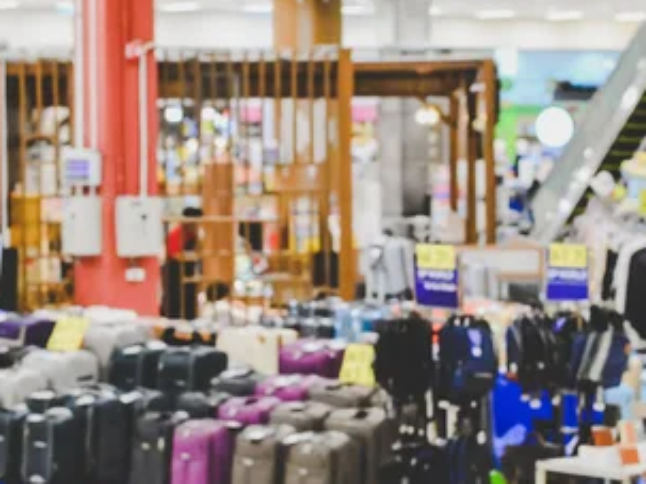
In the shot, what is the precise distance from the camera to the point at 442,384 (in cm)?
948

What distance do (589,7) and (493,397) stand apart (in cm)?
2444

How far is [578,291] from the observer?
11.1 m

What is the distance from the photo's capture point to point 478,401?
964 centimetres

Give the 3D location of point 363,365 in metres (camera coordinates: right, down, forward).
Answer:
(0.19, 0.60, 10.74)

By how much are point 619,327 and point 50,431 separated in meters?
2.97

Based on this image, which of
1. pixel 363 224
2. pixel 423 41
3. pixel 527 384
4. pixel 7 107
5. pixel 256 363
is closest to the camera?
pixel 527 384

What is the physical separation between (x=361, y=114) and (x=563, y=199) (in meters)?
10.4

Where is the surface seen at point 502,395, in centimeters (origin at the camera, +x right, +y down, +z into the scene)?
(85, 73, 1066)

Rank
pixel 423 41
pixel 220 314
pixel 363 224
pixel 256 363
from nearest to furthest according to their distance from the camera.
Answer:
pixel 256 363
pixel 220 314
pixel 363 224
pixel 423 41

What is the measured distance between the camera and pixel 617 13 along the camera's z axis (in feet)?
118

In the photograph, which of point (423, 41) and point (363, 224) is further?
point (423, 41)

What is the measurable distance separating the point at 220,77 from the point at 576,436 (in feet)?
29.0

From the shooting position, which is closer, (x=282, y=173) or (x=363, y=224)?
(x=282, y=173)

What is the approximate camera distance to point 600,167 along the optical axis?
2776 cm

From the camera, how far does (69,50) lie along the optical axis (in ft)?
59.0

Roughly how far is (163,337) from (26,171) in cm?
439

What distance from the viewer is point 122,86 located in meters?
16.3

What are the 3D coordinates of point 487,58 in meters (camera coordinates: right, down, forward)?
(1.47, -1.65, 19.98)

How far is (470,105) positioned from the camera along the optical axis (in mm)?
20582

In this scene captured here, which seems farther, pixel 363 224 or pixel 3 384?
pixel 363 224

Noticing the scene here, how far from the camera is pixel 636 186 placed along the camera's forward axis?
64.1ft

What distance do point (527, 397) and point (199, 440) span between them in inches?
59.5
